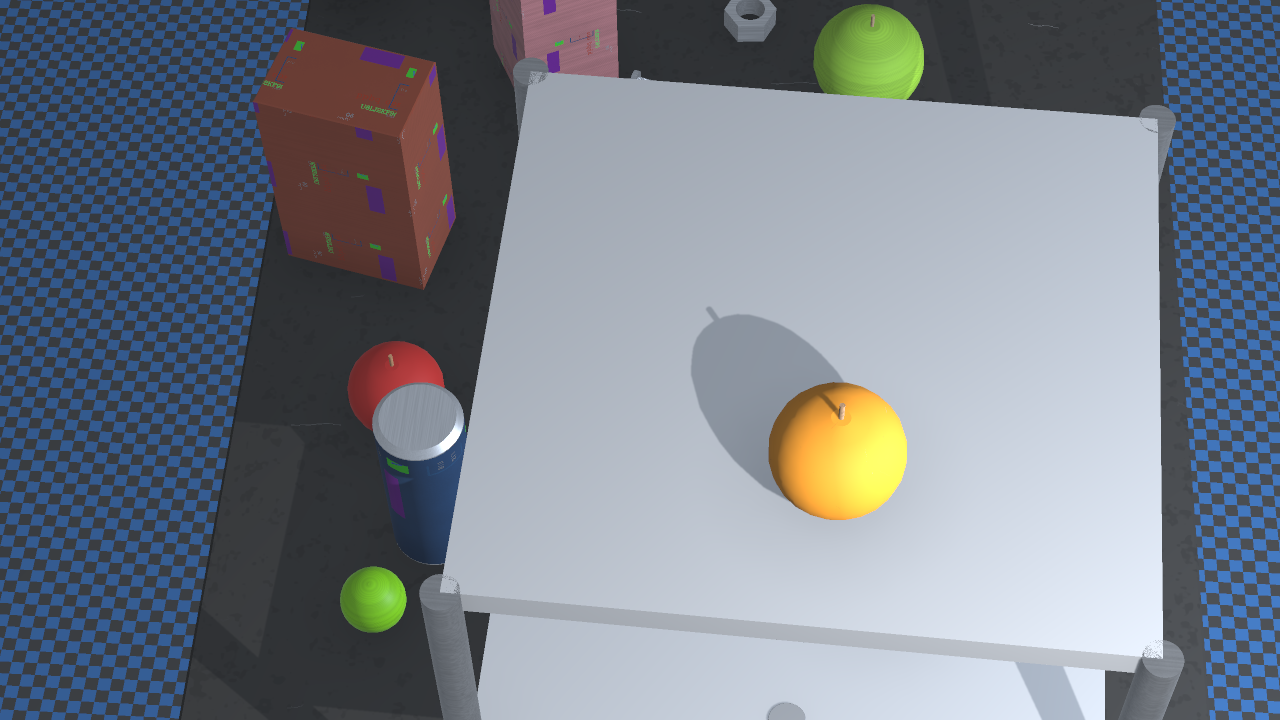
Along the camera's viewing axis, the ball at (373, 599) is 1.43 m out.
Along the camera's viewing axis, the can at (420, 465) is 1.38 m out.
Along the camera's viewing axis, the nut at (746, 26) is 1.69 m out.
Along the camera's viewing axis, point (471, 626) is 1.46 m out.
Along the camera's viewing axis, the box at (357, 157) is 1.49 m out.
